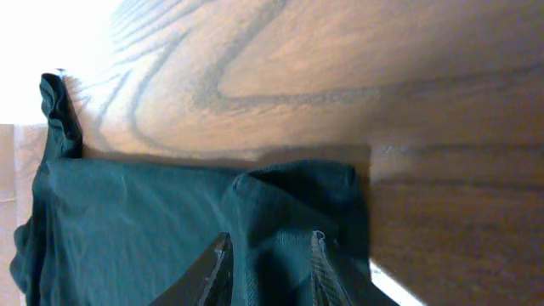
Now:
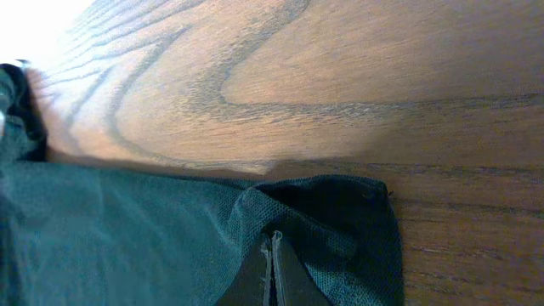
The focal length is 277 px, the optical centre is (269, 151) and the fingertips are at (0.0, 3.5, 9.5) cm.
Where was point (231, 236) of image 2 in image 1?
[228, 217]
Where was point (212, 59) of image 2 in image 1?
[210, 58]
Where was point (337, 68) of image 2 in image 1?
[310, 60]
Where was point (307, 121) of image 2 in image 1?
[287, 110]
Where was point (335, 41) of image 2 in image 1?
[308, 35]
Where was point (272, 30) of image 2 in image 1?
[257, 29]
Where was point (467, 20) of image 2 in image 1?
[416, 9]
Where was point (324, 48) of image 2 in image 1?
[299, 43]
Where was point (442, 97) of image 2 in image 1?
[397, 81]
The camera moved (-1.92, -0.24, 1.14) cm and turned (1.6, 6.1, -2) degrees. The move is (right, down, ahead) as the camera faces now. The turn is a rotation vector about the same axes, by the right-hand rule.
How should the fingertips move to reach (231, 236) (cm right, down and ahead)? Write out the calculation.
In image 1: (228, 217)
Lens distortion: small
Corrected for the turn = (228, 217) rotated by (-1.6, -6.1, 2) degrees = (194, 225)
Disparity in x = 194 - 231 = -37 px
Pixels from centre = 194 - 269 = -75 px
Depth = (focal length * move right - pixels from centre * move ahead) / disparity = (277 * (-1.92) - (-75) * 1.14) / (-37) = (-531.84 - (-85.5)) / (-37) = -446.34 / (-37) = 12.1 cm
Right of the camera = (x - centre x) * depth / focal length = (231 - 269) * 12.1 / 277 = -1.7 cm
Down from the camera = (y - centre y) * depth / focal length = (236 - 151) * 12.1 / 277 = 3.7 cm
From the fingertips = (right, down, depth) - fingertips = (-1.7, 3.7, 12.1) - (0.0, 3.5, 9.5) = (-1.7, 0.2, 2.6) cm
Would closing now pinch that exact spot? no
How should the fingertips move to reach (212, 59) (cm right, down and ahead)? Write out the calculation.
In image 1: (210, 58)
Lens distortion: small
Corrected for the turn = (210, 58) rotated by (-1.6, -6.1, 2) degrees = (182, 61)
Disparity in x = 182 - 212 = -30 px
Pixels from centre = 182 - 269 = -87 px
Depth = (focal length * move right - pixels from centre * move ahead) / disparity = (277 * (-1.92) - (-87) * 1.14) / (-30) = (-531.84 - (-99.18)) / (-30) = -432.66 / (-30) = 14.4 cm
Right of the camera = (x - centre x) * depth / focal length = (212 - 269) * 14.4 / 277 = -3.0 cm
Down from the camera = (y - centre y) * depth / focal length = (59 - 151) * 14.4 / 277 = -4.8 cm
From the fingertips = (right, down, depth) - fingertips = (-3.0, -4.8, 14.4) - (0.0, 3.5, 9.5) = (-3.0, -8.3, 4.9) cm
Would closing now pinch that exact spot? no
